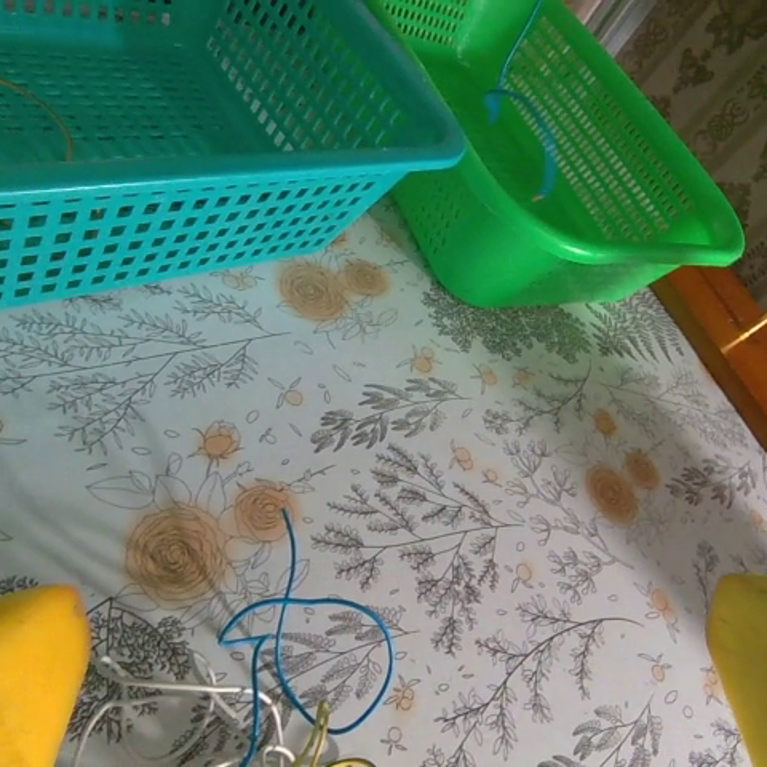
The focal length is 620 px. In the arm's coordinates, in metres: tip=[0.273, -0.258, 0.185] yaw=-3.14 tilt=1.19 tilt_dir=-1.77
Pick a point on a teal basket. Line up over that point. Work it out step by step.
Teal basket: pixel (238, 128)
Spot straight below the gripper: below the picture
Error right in the picture ≈ -0.037 m
Error up in the picture ≈ 0.353 m
Picture right, in the arm's axes = (cos(yaw), sin(yaw)) = (cos(-3.14), sin(-3.14)) = (-1.000, -0.002)
Picture up, in the arm's axes = (-sin(yaw), cos(yaw)) = (0.002, -1.000)
Move = error right × picture right + error up × picture up = -0.037 × (-1.000, -0.002) + 0.353 × (0.002, -1.000) = (0.038, -0.353) m
Goal = tip + move = (0.273, -0.258) + (0.038, -0.353) = (0.311, -0.611) m
Distance to move = √(0.038² + (-0.353)²) = 0.355 m
Lined up before moving (within 0.02 m)? 0.355 ≥ 0.02, so no
